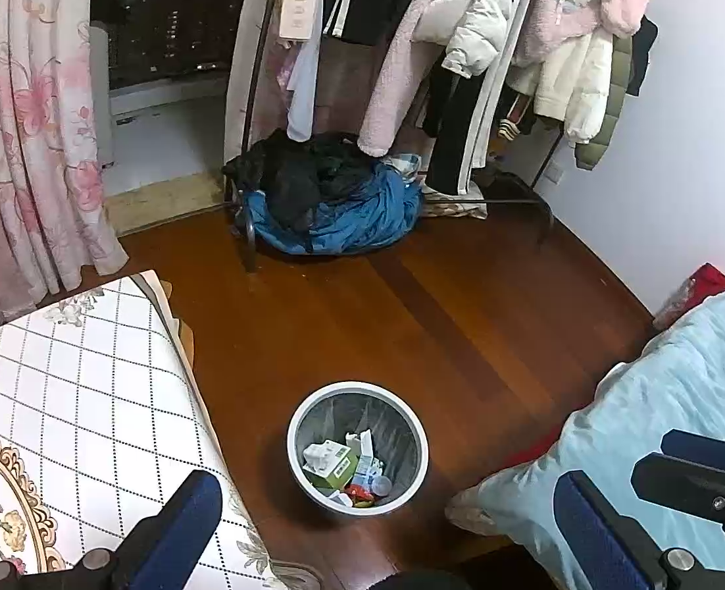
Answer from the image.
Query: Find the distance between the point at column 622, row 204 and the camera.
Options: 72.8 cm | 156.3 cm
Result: 156.3 cm
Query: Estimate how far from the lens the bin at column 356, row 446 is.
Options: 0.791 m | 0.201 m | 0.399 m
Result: 0.791 m
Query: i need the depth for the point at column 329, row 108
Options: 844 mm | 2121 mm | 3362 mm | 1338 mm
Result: 1338 mm
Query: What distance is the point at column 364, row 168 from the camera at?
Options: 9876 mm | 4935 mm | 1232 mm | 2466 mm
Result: 1232 mm
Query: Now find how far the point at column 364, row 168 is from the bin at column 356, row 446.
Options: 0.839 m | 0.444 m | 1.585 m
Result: 0.839 m
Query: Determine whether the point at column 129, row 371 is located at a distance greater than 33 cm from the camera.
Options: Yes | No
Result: Yes
